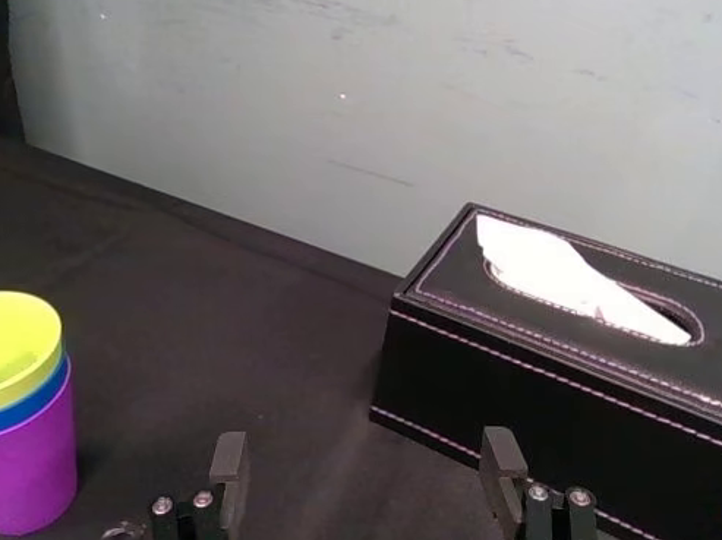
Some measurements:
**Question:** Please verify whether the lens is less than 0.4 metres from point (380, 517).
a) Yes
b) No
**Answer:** a) Yes

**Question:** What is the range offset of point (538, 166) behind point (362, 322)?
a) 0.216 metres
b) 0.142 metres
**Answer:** a) 0.216 metres

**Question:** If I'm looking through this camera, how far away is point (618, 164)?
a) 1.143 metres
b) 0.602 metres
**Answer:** b) 0.602 metres

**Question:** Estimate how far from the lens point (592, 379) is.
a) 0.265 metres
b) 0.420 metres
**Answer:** a) 0.265 metres

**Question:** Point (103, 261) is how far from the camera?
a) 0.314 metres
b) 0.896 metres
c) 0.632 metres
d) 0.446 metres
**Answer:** d) 0.446 metres

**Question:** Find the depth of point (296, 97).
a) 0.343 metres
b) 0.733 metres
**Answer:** b) 0.733 metres

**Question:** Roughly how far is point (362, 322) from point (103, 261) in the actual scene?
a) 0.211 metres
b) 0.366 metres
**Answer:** a) 0.211 metres

